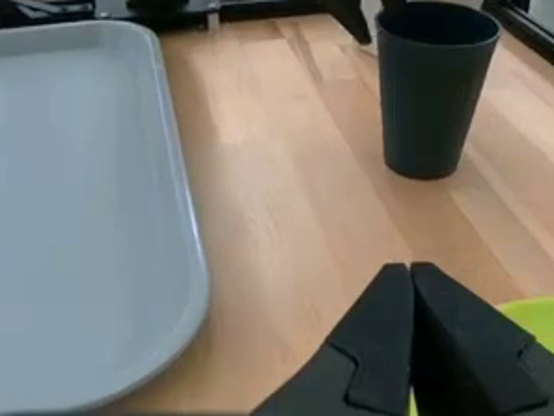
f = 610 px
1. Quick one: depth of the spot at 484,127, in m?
about 0.493 m
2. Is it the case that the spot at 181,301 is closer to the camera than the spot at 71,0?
yes
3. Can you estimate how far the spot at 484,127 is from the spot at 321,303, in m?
about 0.244 m
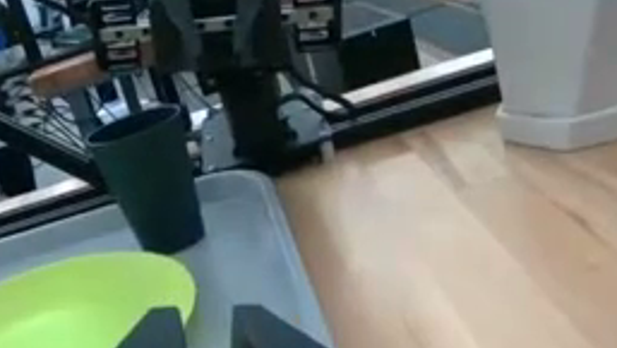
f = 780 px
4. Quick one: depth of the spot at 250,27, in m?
about 0.558 m
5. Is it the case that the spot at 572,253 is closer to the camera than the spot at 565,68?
yes
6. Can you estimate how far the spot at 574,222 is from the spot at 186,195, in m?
about 0.280 m
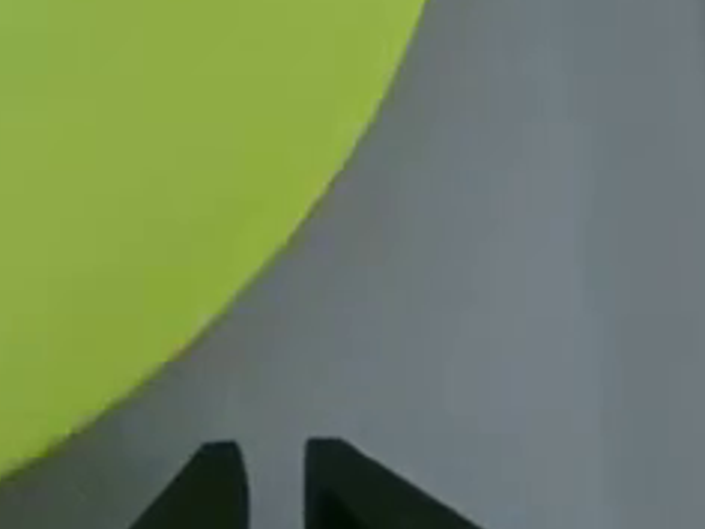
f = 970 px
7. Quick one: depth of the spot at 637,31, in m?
about 0.167 m
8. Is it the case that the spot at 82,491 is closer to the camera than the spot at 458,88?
yes
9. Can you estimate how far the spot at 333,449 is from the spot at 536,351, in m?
about 0.051 m
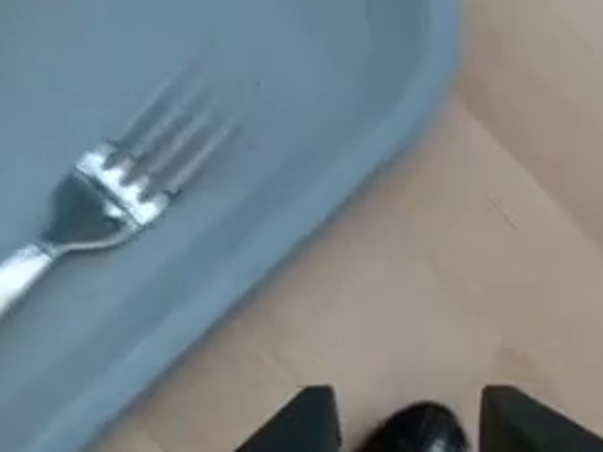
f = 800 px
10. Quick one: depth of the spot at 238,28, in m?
about 0.245 m
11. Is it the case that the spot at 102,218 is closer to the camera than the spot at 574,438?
no
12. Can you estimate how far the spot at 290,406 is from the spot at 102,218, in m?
about 0.134 m
